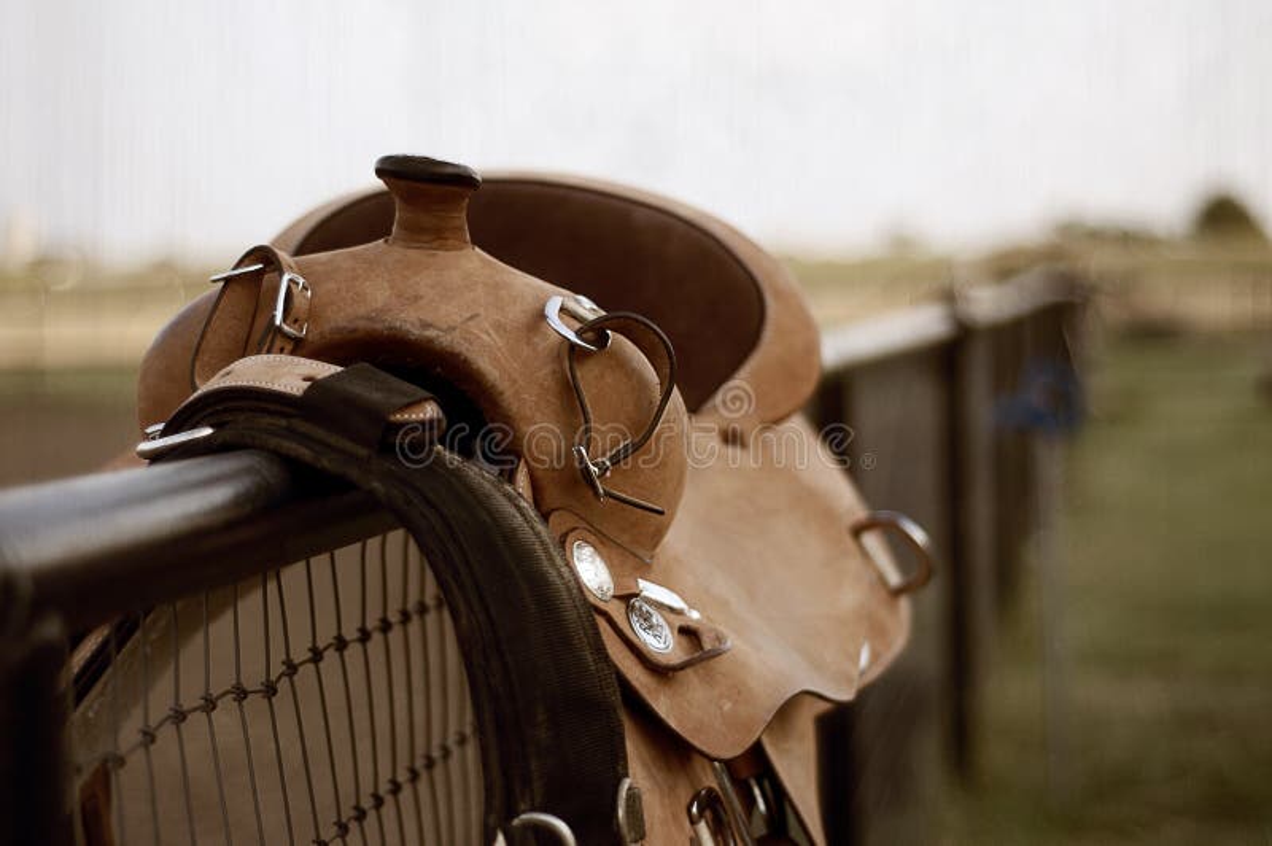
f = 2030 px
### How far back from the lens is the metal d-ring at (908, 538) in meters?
1.73 m

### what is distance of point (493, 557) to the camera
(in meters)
1.10 m

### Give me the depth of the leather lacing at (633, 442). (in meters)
1.24 m

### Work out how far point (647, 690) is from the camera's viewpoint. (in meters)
1.19 m

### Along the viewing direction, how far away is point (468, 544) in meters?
1.10 m

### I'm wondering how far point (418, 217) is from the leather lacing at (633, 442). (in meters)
0.19 m

